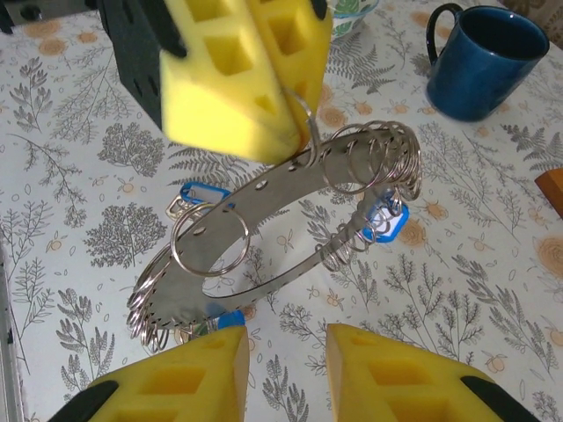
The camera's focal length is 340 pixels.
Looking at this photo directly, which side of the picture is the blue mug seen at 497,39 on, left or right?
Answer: Right
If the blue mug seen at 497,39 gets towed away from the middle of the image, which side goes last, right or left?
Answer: Left
